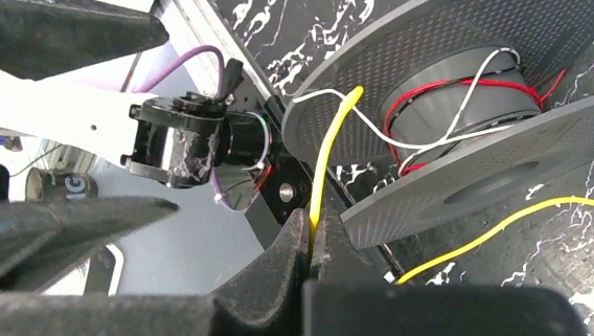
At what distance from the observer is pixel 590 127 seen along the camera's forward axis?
17.4 cm

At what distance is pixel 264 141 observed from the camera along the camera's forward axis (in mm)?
495

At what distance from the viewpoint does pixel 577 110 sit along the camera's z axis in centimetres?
14.6

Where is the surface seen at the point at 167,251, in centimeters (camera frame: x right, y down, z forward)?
(-18.5, 12.1, 67.6)

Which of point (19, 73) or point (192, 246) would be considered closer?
point (19, 73)

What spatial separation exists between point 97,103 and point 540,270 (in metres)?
0.385

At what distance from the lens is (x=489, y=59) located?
8.46 inches

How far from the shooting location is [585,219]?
291 millimetres

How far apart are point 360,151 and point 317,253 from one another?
19.5cm

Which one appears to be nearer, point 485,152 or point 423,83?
point 485,152

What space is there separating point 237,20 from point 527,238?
16.32 inches

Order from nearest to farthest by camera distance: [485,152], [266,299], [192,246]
1. [266,299]
2. [485,152]
3. [192,246]

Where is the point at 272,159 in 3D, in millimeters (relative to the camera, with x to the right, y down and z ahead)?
(-26, -9, 507)

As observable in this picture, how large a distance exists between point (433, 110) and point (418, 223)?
0.076m

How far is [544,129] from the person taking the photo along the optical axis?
155mm

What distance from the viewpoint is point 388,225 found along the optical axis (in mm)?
233

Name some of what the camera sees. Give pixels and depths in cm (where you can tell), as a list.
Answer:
- yellow cable [324,155]
- spool [481,109]: 21.0 cm

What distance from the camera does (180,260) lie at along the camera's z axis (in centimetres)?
65.2
